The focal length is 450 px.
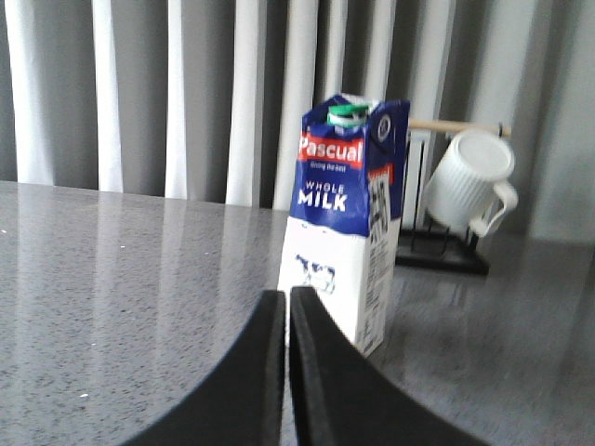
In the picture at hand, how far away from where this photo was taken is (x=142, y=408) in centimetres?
29.1

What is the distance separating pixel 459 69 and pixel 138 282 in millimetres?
607

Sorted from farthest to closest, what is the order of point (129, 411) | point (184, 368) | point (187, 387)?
1. point (184, 368)
2. point (187, 387)
3. point (129, 411)

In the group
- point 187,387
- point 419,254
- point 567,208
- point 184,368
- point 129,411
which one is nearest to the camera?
point 129,411

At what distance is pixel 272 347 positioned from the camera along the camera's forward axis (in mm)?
84

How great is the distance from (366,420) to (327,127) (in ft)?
0.909

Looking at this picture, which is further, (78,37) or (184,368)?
(78,37)

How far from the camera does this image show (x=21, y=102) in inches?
29.87

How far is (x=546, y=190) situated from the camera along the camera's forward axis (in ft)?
2.529

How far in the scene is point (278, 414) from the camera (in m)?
0.073

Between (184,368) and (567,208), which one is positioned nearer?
(184,368)

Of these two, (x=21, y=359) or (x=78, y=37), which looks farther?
(x=78, y=37)

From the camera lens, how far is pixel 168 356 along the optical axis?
347 mm

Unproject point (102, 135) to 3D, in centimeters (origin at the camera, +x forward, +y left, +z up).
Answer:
(77.4, 32.9, 11.4)

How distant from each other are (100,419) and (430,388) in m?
0.226

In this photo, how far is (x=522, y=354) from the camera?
40.4 cm

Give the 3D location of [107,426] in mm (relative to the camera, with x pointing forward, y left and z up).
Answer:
(273, 113, -133)

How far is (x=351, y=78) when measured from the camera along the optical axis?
0.763m

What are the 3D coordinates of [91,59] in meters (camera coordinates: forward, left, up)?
(0.781, 0.350, 0.243)

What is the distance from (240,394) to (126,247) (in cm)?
52.3

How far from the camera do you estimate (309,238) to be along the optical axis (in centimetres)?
34.1

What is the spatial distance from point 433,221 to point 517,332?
0.268 m

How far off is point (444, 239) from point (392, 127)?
0.330 meters
